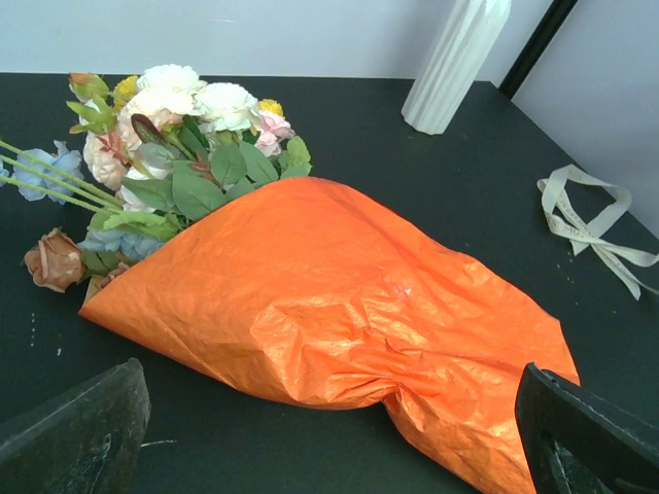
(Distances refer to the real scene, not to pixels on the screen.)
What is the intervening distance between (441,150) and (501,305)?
34.3 centimetres

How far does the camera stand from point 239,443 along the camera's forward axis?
305 mm

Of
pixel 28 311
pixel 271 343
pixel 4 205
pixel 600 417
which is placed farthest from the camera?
pixel 4 205

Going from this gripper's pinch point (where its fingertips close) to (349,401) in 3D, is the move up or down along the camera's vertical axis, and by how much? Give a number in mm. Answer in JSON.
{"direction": "down", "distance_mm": 80}

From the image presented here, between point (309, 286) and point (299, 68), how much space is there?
1.553 feet

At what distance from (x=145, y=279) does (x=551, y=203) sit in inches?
22.94

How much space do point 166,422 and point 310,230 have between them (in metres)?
0.19

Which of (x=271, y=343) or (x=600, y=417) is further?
(x=271, y=343)

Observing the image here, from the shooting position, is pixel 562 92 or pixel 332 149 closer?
pixel 332 149

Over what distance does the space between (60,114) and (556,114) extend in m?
0.87

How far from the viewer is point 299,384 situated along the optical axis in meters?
0.30

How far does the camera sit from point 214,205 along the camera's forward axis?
1.067ft

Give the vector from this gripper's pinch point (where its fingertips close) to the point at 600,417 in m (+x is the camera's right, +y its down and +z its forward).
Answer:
(0.045, -0.005, -0.028)

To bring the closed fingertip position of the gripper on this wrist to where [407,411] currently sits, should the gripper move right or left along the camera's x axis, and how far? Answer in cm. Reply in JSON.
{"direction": "right", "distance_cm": 5.6}

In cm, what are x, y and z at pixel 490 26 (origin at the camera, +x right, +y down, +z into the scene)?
(21.3, -29.9, 53.4)

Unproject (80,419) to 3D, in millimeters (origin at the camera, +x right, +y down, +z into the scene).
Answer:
(-44, 30, 71)

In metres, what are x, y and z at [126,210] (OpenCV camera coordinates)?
(-0.167, -0.032, 0.327)

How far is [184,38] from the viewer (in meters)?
0.55

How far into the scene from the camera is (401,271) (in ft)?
1.17

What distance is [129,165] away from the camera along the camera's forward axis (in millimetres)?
344

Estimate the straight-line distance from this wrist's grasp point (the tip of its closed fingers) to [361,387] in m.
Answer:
0.22

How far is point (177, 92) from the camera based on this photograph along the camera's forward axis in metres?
0.34

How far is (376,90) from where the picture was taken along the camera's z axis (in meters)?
0.70

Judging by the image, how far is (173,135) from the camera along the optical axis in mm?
343

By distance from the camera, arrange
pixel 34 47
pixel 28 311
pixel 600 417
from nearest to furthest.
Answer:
pixel 600 417
pixel 28 311
pixel 34 47

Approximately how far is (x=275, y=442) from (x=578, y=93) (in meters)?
0.84

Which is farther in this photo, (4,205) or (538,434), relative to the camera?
(4,205)
